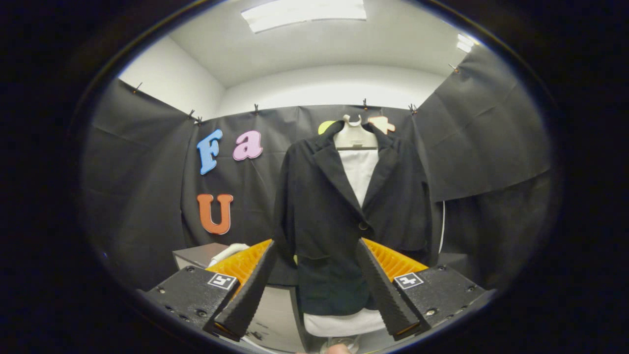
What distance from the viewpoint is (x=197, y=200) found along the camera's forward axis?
84.5 centimetres

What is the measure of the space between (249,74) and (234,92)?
0.346 meters

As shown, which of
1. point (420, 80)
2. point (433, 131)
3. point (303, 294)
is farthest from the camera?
point (420, 80)

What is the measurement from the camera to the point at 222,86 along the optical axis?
4.779 feet

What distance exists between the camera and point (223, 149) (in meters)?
0.928

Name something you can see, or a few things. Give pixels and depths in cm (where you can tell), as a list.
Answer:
- white shirt [359,169]: 40.3 cm
- thin white cord [443,226]
- pale hanger [355,135]
- black blazer [334,211]: 36.7 cm

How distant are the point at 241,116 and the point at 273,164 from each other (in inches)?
21.82

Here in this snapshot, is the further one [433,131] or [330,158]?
[433,131]

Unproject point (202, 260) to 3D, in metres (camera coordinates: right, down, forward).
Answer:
(-0.389, 0.313, 0.344)

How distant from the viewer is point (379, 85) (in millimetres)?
1232

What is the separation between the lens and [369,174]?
1.297 feet

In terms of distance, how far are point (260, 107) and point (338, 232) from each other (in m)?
1.170

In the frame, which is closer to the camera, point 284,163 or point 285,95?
point 284,163

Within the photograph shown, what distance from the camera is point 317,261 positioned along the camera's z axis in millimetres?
322

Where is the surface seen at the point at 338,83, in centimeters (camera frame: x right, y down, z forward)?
(19.3, -109.3, 129.4)

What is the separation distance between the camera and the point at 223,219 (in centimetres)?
80.8

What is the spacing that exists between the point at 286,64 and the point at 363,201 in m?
2.006

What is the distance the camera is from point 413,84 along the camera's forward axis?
1.199 metres
